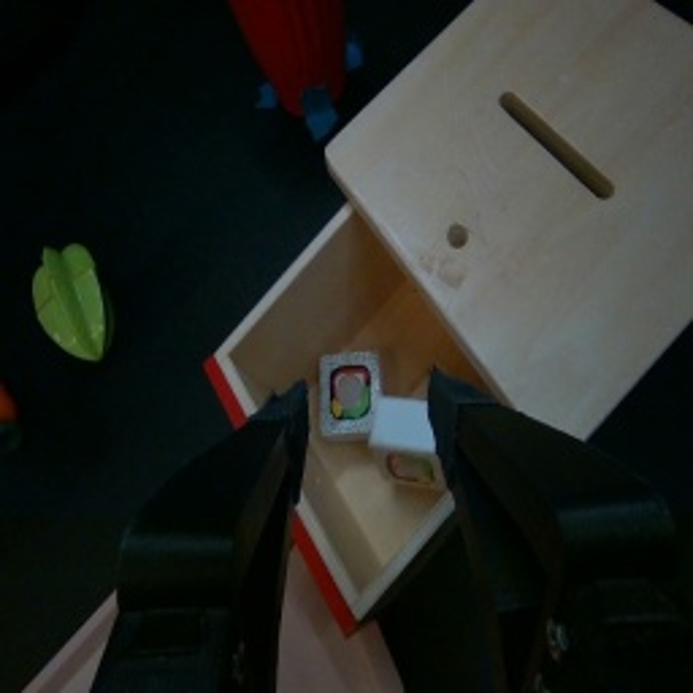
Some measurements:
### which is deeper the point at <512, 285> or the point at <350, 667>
the point at <350, 667>

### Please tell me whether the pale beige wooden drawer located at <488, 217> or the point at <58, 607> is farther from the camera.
the point at <58, 607>

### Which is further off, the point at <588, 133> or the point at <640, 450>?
the point at <640, 450>

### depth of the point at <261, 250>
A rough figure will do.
0.31 m

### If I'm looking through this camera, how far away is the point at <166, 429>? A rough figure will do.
0.28 m

